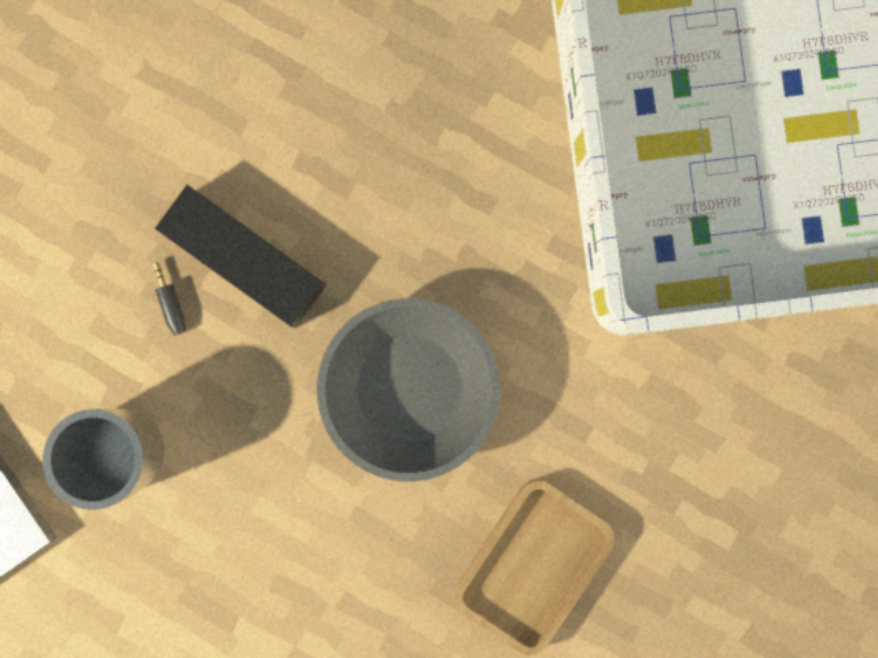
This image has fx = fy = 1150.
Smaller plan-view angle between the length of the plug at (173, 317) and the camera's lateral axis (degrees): 71 deg
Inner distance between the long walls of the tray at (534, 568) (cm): 4.8 cm
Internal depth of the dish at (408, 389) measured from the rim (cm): 2.5 cm
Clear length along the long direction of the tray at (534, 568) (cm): 7.3 cm
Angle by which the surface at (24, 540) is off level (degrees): 0 deg
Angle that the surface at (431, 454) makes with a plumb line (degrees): 34 deg
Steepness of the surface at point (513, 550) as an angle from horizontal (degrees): 0 deg
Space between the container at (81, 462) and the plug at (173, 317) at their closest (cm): 4.5 cm
